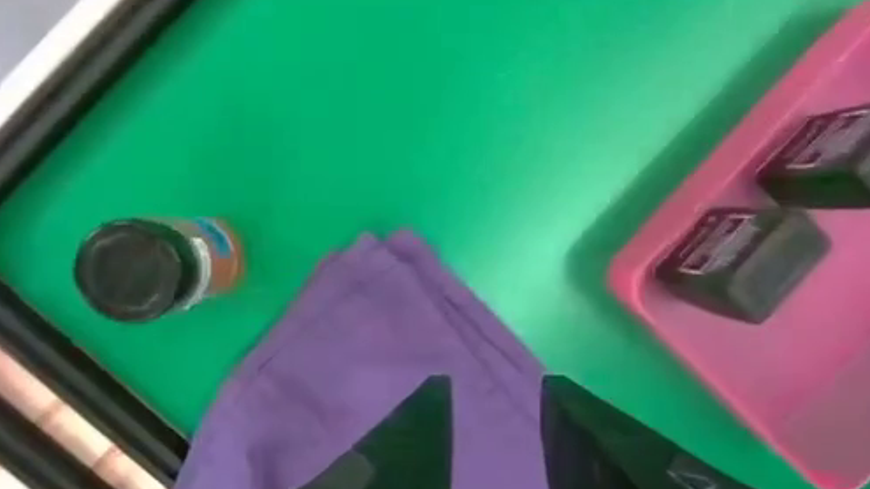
Question: How far should the end effector advance along its axis to be level with the dark brownish shaker located at <856, 153>?
Answer: 19.5 cm

Question: The dark brownish shaker located at <856, 153>: how far above or below the gripper axis, as the wrist camera sees it?
Answer: up by 2.7 cm

Question: Is the dark brownish shaker located at <856, 153> right of the gripper or left of it?
Answer: right

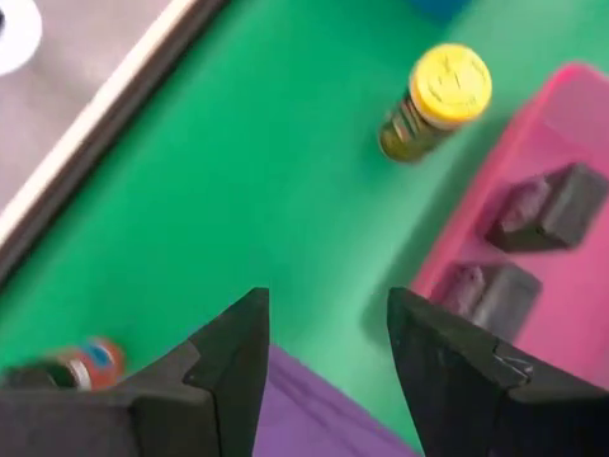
Question: How far should the end effector advance along its axis to be level with the yellow-capped jar?
Answer: 17.2 cm

Question: The yellow-capped jar: how far above or below the gripper axis, as the wrist camera sees it?
Answer: up by 4.6 cm

Question: Is the yellow-capped jar right of the gripper or left of it?
Answer: right

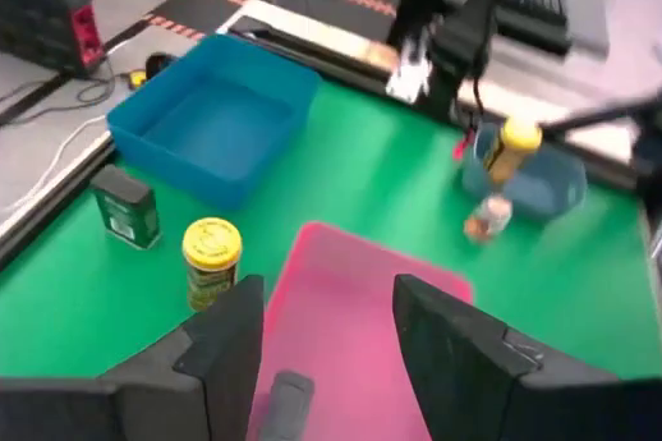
Question: How far should the end effector advance along its axis to be level with the yellow-capped jar located at <214, 244>?
Answer: 22.8 cm

Question: Is the yellow-capped jar located at <214, 244> right of the gripper or left of it?
Answer: left

